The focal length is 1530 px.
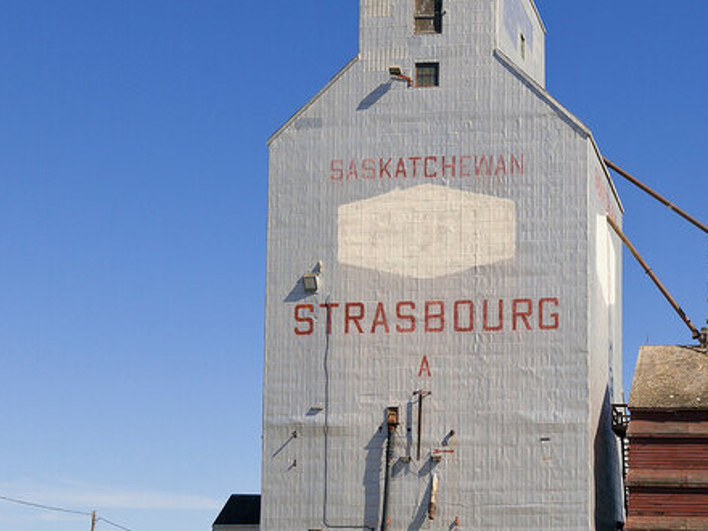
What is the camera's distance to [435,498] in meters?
43.1

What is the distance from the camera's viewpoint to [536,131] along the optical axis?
146ft

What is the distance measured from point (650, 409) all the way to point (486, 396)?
15.5 ft

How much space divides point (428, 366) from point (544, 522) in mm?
5558

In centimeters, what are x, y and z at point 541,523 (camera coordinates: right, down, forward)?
(523, 722, 4243)

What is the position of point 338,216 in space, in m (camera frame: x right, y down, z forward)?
(-0.42, -1.44, 45.44)

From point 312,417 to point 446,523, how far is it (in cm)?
497

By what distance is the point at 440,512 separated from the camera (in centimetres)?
4321

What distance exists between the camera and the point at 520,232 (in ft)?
145

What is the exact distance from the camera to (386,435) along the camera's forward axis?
4382cm

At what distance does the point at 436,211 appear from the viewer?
44663 mm

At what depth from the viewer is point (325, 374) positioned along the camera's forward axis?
147 ft

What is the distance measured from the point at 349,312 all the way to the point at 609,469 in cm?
952

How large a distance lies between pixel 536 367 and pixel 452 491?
4.24m

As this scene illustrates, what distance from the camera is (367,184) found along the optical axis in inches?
1785

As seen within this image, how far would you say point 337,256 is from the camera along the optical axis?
45.2m

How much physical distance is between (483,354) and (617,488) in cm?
779

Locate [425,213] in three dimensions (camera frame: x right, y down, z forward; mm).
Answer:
(2100, -1520, 44729)
